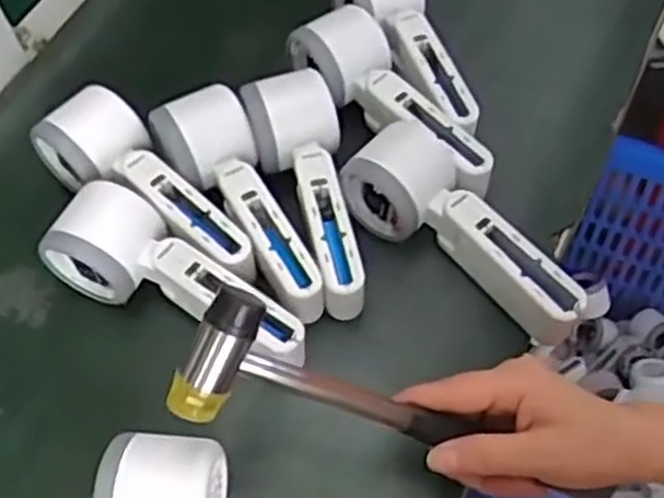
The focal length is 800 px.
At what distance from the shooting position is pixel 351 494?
0.436m

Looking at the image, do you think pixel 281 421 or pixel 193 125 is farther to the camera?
pixel 193 125

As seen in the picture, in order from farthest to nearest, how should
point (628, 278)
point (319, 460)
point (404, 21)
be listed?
point (628, 278)
point (404, 21)
point (319, 460)

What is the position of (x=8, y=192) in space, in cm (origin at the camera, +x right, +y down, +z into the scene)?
(-21.3, -3.7, 54.6)

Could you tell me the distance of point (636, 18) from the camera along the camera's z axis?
0.752 m

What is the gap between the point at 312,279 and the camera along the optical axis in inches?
18.14

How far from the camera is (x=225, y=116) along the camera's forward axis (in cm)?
51.4

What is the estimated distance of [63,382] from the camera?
1.565 feet

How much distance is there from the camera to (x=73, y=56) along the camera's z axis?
1.946 ft

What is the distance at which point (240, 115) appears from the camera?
0.514 meters

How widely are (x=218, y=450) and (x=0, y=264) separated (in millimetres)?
208

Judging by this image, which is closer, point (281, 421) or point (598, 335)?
point (281, 421)

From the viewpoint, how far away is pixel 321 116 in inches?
20.69

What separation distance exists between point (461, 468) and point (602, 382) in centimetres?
79.8

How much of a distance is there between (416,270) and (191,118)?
17.0cm

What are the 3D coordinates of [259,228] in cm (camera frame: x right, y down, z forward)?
(-4.2, -1.2, 47.8)

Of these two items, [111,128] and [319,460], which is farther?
[111,128]

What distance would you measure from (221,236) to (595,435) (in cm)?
23.8

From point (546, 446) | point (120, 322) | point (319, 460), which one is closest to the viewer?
point (546, 446)

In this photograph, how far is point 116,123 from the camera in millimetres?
519

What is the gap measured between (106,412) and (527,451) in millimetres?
239

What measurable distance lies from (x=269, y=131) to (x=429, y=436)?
221mm

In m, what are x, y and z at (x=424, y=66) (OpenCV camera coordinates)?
(0.063, -0.123, 0.548)
